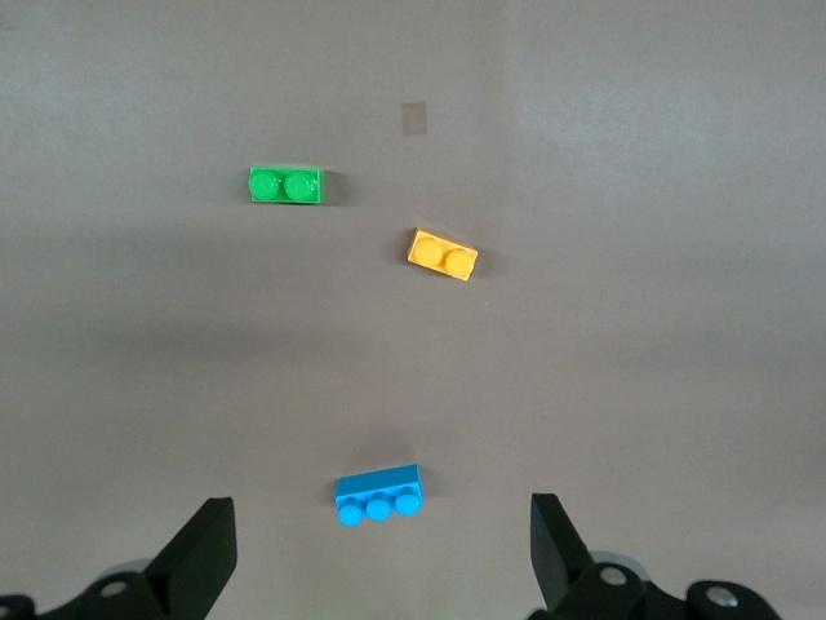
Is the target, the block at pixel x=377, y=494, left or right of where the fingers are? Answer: left
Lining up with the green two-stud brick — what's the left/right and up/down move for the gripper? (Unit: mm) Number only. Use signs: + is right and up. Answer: [-97, 152]
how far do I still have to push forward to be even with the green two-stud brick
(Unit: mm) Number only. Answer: 296
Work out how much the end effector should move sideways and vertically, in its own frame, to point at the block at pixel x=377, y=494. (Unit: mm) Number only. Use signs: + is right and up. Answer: [-34, -168]
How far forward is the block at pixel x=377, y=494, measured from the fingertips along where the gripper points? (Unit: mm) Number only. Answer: 373
